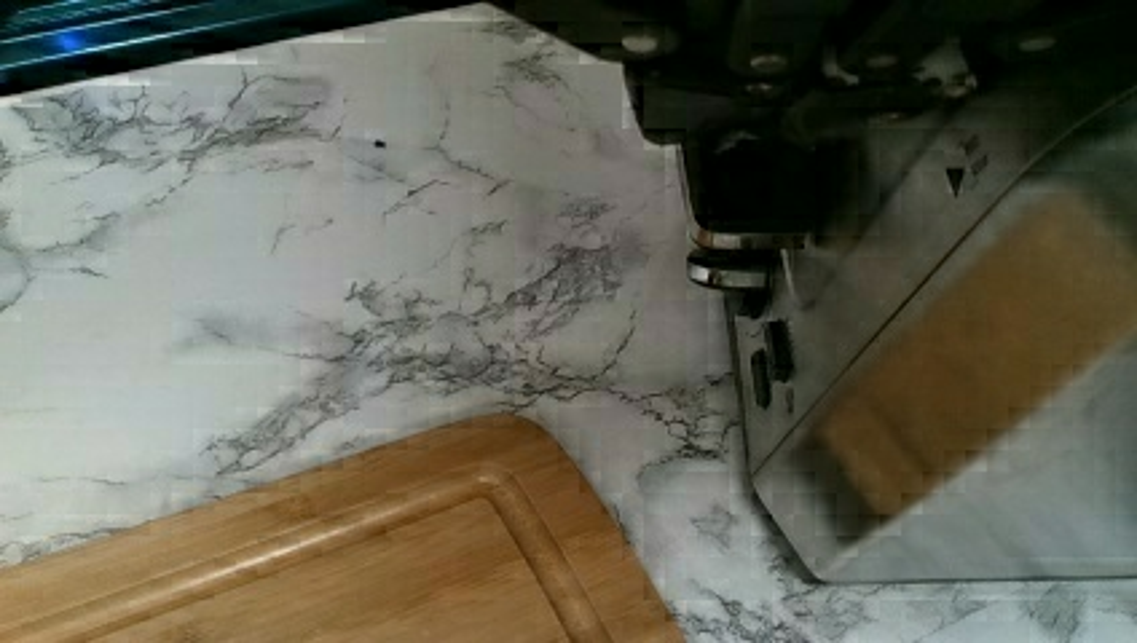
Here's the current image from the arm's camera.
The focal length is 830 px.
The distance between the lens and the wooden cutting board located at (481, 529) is 22.0 cm.
